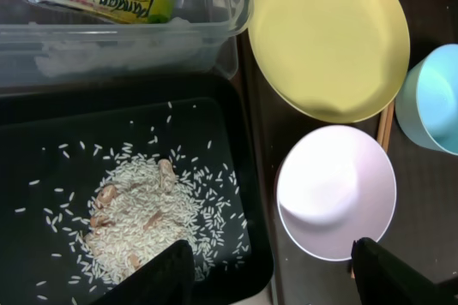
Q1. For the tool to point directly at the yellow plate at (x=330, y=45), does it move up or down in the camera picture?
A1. Up

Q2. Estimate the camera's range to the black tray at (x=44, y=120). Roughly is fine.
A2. 0.22 m

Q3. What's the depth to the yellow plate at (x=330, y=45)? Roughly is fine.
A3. 0.30 m

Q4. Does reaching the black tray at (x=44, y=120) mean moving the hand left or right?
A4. Left

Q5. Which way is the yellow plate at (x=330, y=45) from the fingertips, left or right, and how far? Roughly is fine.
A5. 0.07 m right

